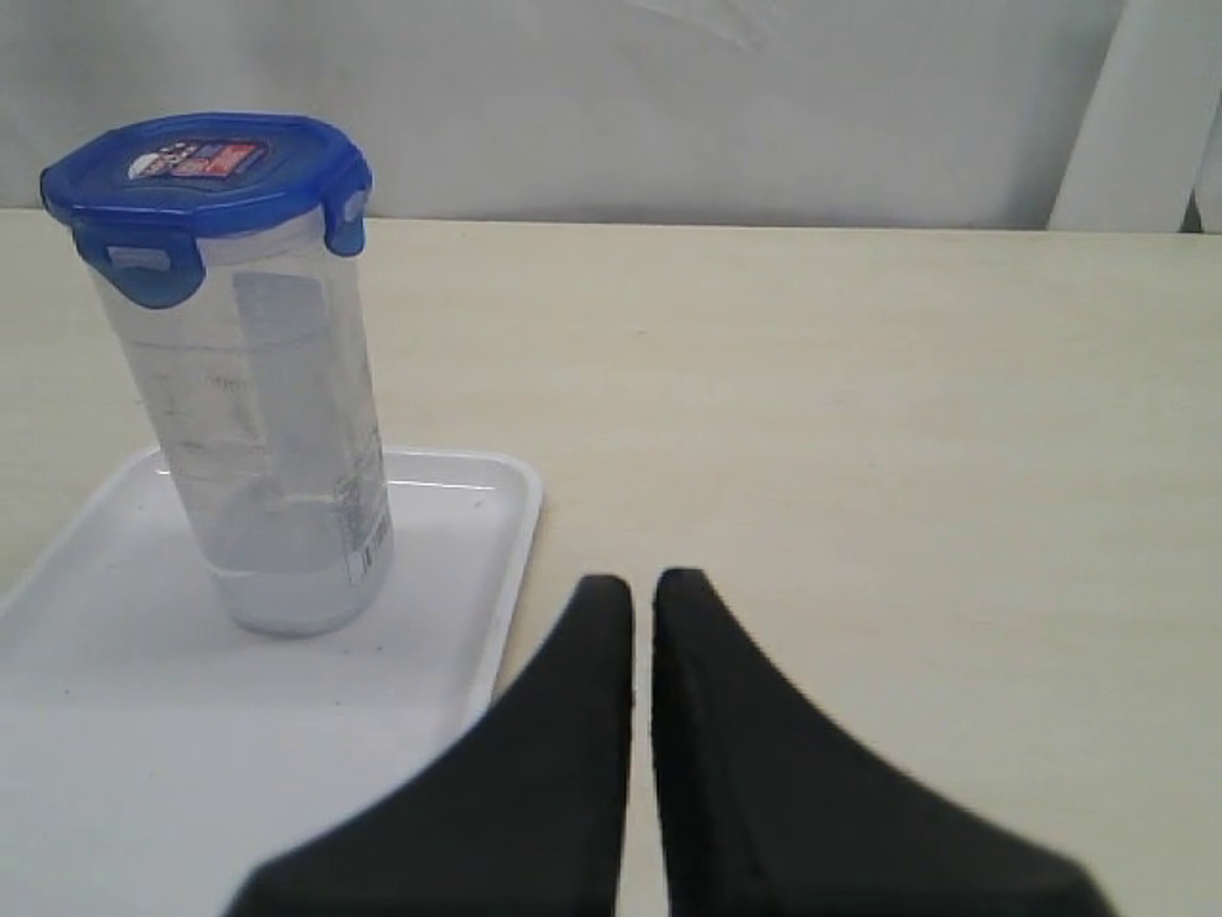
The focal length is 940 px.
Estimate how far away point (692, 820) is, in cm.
7.8
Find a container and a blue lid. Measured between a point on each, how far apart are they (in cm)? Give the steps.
Container: at (218, 224), depth ≈ 25.1 cm
Blue lid: at (167, 182), depth ≈ 26.5 cm
Difference in the image plane ≈ 2.5 cm
Depth difference = 26.5 - 25.1 = 1.4 cm
Distance = sqrt(difference in the image plane^2 + depth difference^2) = sqrt(2.5^2 + 1.4^2) = 2.9 cm
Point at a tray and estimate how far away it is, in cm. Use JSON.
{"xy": [180, 746], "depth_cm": 32.4}
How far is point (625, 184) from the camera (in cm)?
74.3
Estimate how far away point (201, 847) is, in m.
0.29
